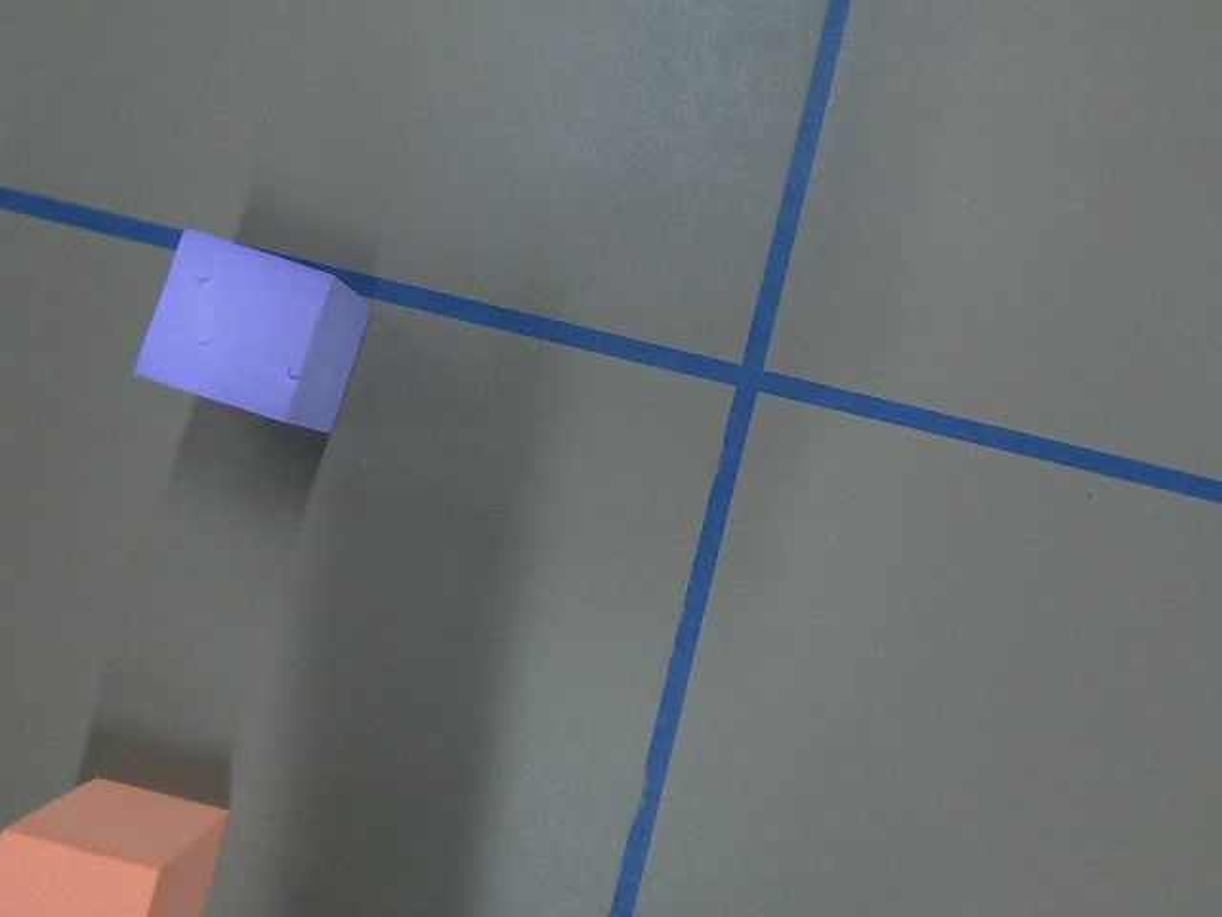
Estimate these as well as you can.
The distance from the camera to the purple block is 0.338m.
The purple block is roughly 0.078m across.
